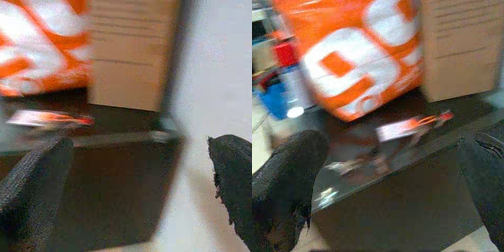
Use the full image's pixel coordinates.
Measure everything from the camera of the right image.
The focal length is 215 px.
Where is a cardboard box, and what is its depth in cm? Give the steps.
Pixel: (462, 45)
Edge pixels: (424, 50), (503, 50)
Span in pixels = 503 − 424 = 79 px
Actual span ≈ 17.4 cm
Depth = focal length × actual span ÷ span in pixels = 215 × 17.4 ÷ 79 = 47.4 cm
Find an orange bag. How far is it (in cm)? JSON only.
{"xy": [362, 52], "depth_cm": 44.9}
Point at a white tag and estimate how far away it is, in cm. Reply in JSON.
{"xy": [391, 130], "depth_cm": 47.2}
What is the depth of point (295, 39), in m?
0.447
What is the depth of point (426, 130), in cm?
45.4
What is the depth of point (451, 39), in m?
0.444
